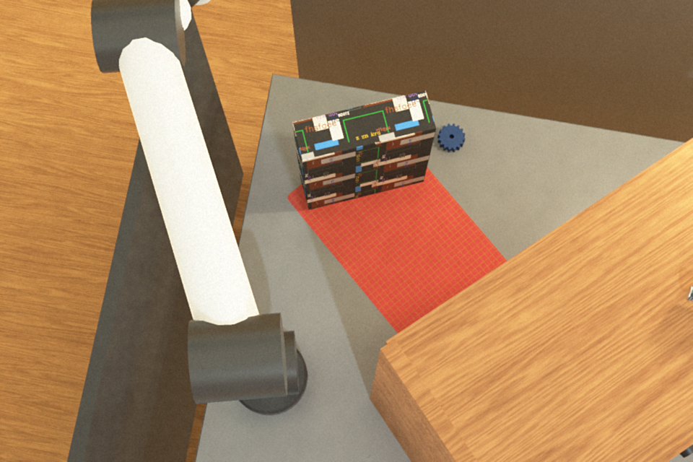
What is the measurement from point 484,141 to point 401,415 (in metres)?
0.595

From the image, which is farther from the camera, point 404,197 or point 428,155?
point 404,197

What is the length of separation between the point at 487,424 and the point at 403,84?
50.81 inches

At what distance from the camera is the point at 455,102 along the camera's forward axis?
244.5 centimetres

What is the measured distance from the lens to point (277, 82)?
6.318 ft

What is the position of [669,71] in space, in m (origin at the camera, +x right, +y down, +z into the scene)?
(0.568, -0.280, 2.100)

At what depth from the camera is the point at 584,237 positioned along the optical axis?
1247 mm

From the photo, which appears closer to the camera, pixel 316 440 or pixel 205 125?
pixel 316 440

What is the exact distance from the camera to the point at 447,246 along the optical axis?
1.865 meters

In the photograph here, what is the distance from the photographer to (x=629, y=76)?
2152mm

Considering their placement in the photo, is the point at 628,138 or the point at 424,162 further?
the point at 628,138

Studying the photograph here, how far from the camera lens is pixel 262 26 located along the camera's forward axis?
8.863 ft

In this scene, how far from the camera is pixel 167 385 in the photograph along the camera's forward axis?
2098 millimetres

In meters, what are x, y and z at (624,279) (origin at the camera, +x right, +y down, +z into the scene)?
(0.288, 0.050, 1.238)

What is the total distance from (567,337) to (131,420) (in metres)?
0.837

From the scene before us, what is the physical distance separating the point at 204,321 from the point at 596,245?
0.417 meters

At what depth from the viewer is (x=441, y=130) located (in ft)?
6.201
